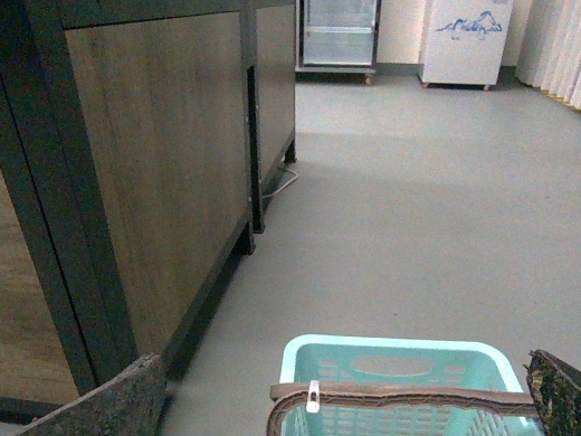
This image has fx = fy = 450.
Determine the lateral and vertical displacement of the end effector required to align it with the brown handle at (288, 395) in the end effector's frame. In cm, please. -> 1.7 left; 21.5 down
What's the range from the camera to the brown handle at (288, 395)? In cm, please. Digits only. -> 38.2
